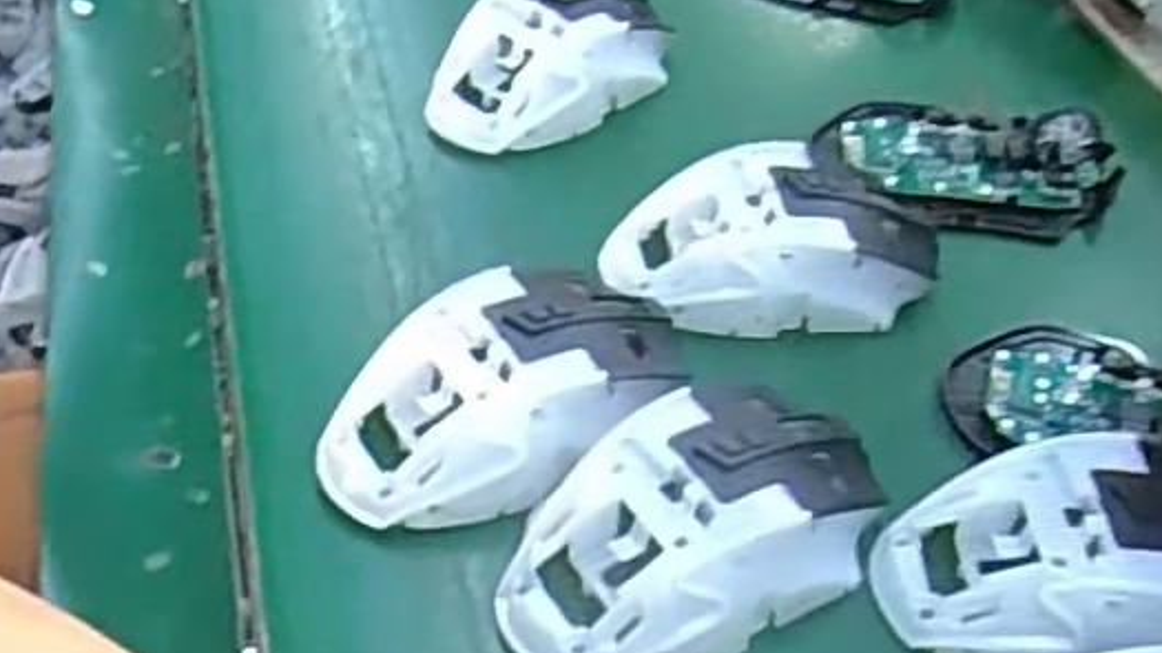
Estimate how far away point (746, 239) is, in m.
0.448
